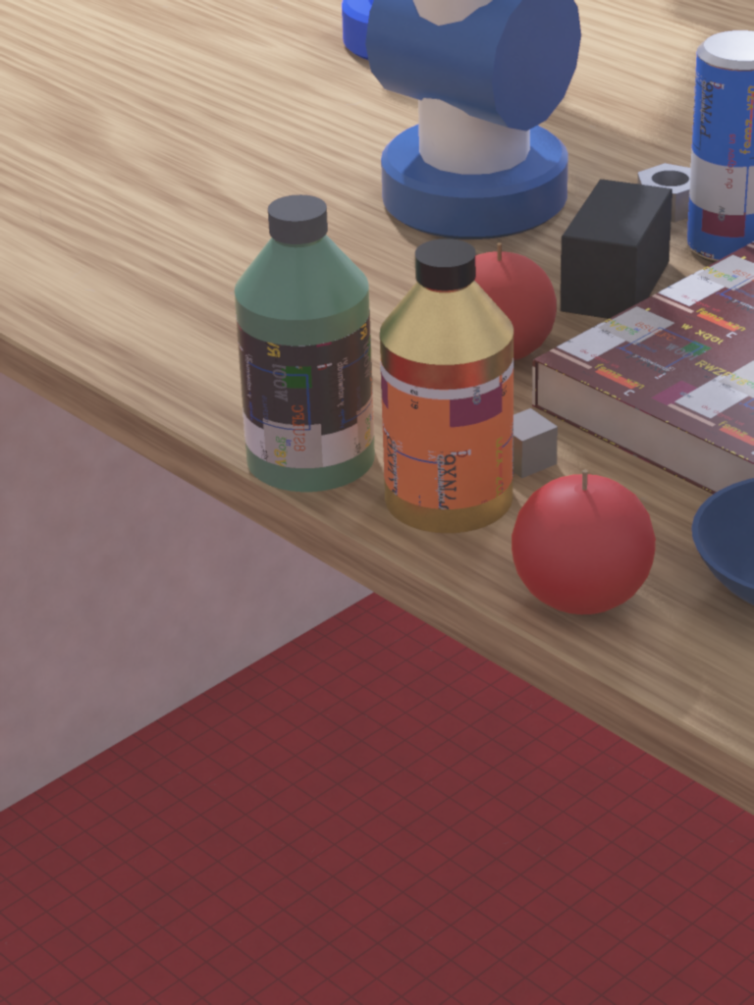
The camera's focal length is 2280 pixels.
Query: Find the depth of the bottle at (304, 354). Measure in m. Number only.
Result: 1.16
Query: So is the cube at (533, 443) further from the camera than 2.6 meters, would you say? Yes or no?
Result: No
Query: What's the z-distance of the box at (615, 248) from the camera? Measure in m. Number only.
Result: 1.32
